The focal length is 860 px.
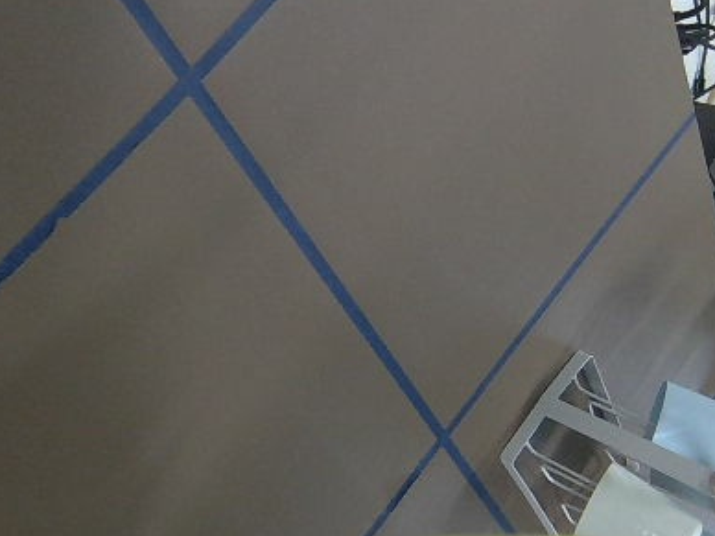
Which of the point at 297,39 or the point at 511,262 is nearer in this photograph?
the point at 297,39

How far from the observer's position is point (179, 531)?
0.55m

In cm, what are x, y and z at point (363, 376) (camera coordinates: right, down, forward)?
(0.5, 8.0, 63.0)

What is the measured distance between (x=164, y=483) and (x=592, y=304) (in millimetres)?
461

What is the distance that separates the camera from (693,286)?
0.96 metres

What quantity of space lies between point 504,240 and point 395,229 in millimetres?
128

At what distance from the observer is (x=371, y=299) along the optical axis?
0.61 meters

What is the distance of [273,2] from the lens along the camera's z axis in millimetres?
481

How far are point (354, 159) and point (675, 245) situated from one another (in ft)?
1.55

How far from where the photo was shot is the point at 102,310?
461mm

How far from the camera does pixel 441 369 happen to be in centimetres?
69.2

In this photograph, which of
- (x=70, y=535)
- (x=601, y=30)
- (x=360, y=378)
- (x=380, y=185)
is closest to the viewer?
(x=70, y=535)

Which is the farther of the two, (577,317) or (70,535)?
(577,317)

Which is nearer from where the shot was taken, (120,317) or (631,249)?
(120,317)

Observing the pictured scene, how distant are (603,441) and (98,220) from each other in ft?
1.65

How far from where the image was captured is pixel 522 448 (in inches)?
31.70

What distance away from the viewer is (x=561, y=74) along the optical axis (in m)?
0.68

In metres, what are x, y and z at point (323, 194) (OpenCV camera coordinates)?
(-0.022, -0.047, 0.550)

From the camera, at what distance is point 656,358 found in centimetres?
95.3

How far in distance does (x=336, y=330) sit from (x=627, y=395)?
45.8 cm

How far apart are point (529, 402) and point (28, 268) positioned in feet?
1.67

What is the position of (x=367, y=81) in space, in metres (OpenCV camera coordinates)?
(0.006, -0.118, 0.548)

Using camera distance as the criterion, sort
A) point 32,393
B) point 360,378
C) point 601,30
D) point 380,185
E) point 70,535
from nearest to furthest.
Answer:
point 32,393, point 70,535, point 380,185, point 360,378, point 601,30
